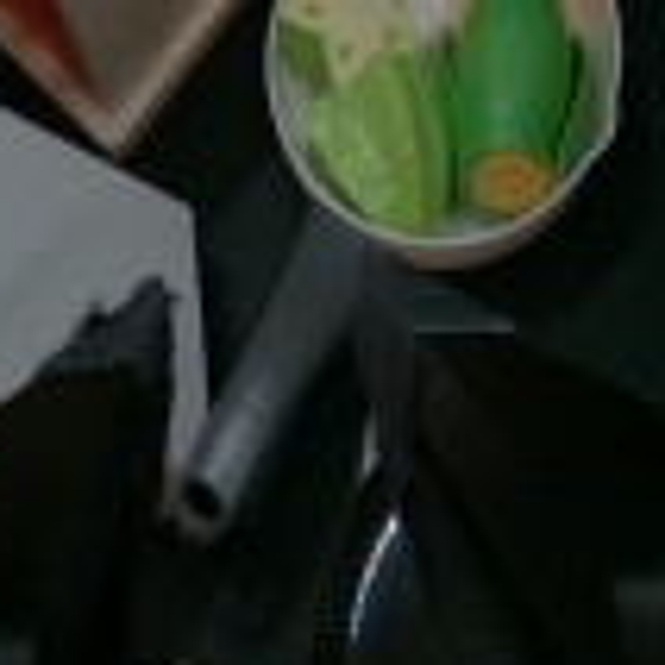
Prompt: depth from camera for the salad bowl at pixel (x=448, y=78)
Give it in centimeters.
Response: around 32.5 cm

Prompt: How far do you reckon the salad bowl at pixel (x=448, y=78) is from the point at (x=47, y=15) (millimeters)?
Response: around 139 mm

